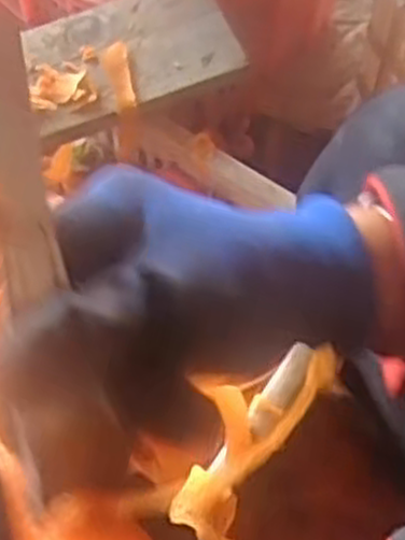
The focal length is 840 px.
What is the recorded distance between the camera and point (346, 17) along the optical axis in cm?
102.8

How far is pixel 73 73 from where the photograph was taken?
1.969 ft

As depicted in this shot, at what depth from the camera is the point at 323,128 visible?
0.96 meters

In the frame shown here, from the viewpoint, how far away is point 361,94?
86.9 cm

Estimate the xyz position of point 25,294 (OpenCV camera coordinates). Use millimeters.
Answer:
(-57, 7, 272)

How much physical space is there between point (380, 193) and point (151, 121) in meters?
0.30

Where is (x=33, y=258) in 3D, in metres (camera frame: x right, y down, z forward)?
(-0.056, -0.004, 0.277)

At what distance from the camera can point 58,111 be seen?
589 millimetres

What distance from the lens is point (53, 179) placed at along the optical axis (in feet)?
2.14

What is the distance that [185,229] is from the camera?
0.950ft

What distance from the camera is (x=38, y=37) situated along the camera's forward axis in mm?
625

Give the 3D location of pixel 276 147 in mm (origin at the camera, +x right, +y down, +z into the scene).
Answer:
(86, -144, 973)

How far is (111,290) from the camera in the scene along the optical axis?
269 millimetres
